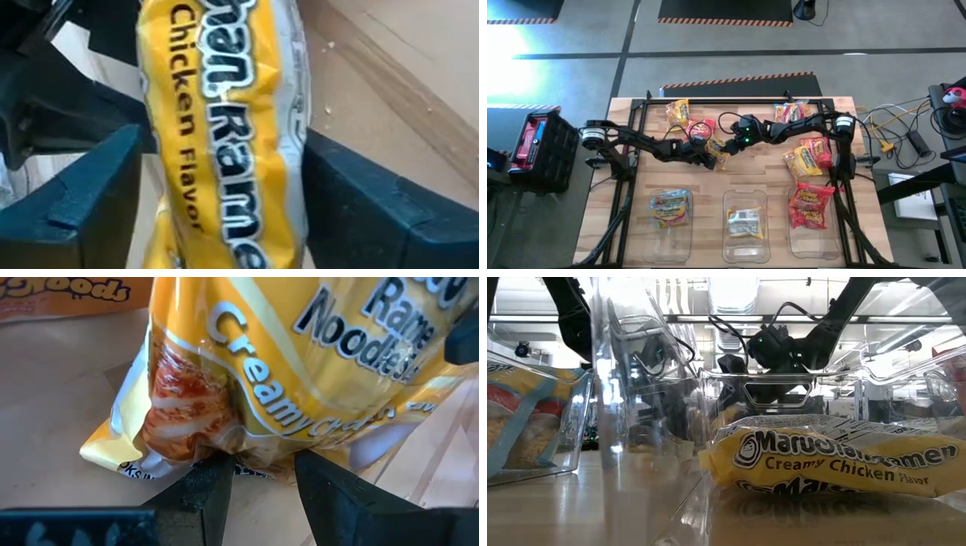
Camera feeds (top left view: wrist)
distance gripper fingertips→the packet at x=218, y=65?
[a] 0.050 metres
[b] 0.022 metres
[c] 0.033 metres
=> c
